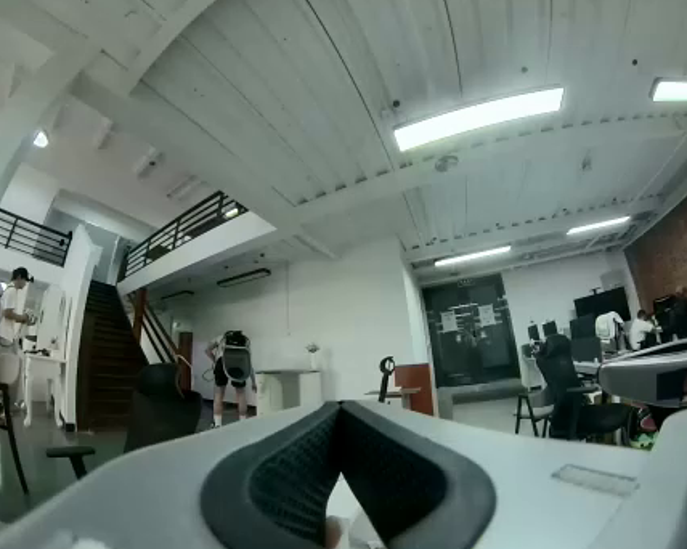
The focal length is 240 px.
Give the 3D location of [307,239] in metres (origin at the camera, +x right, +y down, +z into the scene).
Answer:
(-0.470, -0.455, 3.111)

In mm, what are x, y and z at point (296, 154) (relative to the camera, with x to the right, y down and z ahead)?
(-420, -1090, 2043)

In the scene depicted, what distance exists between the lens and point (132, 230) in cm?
453.6

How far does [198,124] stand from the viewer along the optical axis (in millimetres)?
1567

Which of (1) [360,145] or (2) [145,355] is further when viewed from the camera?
(2) [145,355]

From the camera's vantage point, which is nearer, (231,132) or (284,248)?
(231,132)

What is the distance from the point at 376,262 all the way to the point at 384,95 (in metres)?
2.32

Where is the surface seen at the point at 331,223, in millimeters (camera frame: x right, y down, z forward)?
(-159, -684, 3207)

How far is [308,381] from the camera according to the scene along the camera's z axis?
299.2 cm

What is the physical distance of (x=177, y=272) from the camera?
143.46 inches

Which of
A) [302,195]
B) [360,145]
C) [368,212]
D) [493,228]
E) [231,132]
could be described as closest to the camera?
[231,132]

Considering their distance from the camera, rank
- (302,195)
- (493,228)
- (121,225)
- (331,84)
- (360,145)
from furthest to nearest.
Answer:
(121,225), (493,228), (302,195), (360,145), (331,84)

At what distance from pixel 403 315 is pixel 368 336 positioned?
0.56m

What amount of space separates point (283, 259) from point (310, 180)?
194.1 centimetres

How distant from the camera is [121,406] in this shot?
2.24 meters

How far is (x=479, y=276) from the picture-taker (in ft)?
16.48

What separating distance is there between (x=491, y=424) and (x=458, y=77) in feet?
12.63

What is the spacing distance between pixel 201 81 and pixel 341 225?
2.33 metres

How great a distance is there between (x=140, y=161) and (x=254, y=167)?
3448 millimetres

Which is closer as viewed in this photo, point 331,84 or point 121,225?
point 331,84

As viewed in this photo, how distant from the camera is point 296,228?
279.2cm

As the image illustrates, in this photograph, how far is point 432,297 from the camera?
527.1 centimetres

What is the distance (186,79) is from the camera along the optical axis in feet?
3.94
